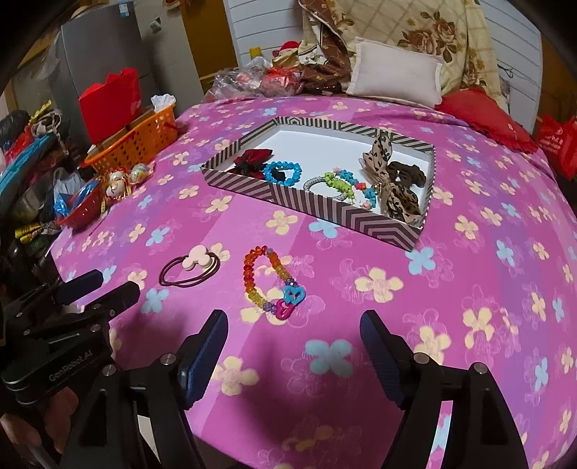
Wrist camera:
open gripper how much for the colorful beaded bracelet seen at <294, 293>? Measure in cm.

4.5

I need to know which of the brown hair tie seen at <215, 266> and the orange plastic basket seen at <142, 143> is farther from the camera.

orange plastic basket

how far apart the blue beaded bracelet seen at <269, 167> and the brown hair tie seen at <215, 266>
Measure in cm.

16.9

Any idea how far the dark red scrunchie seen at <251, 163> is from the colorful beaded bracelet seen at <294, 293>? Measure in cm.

21.7

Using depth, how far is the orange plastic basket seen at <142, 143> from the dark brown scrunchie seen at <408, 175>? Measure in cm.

64.0

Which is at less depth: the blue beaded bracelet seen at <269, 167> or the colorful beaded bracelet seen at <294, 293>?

colorful beaded bracelet

